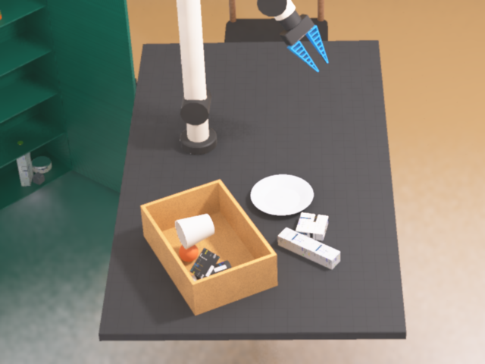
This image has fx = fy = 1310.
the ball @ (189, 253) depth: 12.5 ft
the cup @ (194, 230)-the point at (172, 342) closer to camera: the cup @ (194, 230)
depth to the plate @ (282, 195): 13.4 ft
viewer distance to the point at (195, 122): 13.7 ft
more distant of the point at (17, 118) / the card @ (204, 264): the point at (17, 118)
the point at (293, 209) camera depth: 13.2 ft
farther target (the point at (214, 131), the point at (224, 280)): the point at (214, 131)
